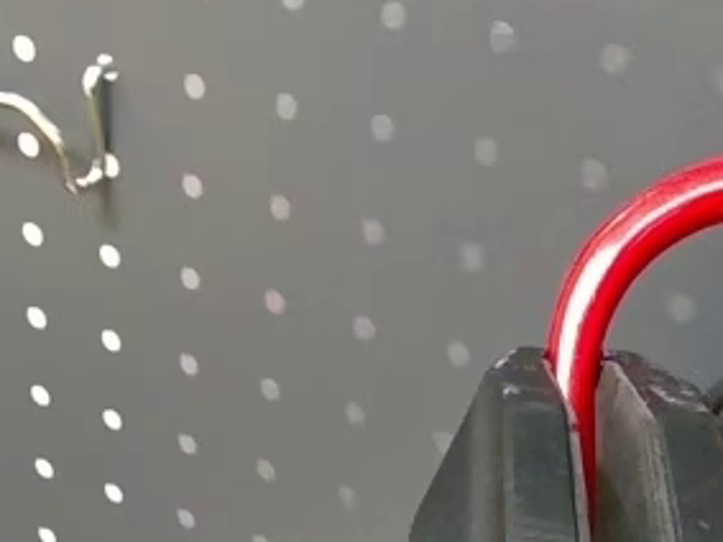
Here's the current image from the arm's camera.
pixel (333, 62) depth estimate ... 0.224 meters
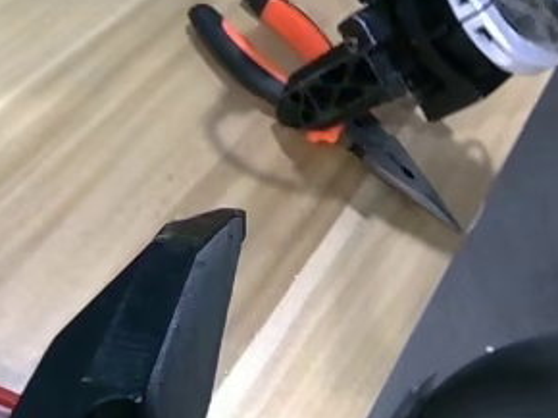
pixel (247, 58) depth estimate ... 0.355 meters
